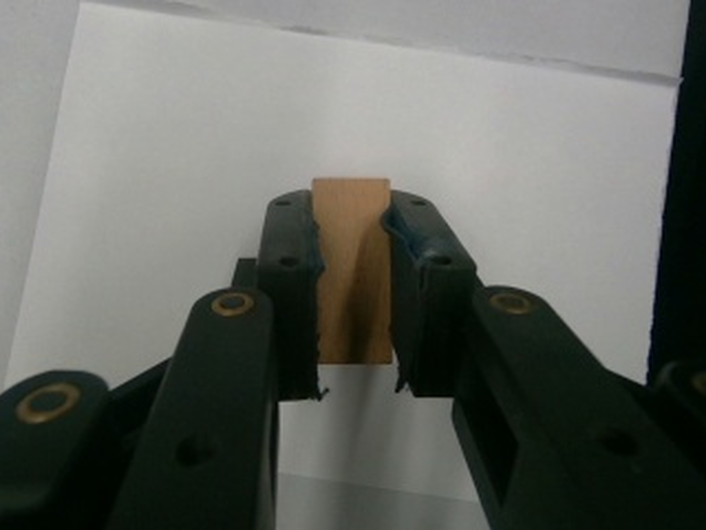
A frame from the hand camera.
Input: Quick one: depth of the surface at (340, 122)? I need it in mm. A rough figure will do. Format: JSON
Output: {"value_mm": 115}
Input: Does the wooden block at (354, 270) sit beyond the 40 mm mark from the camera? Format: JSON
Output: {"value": true}
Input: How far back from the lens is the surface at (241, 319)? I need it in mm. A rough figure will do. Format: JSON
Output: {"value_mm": 73}
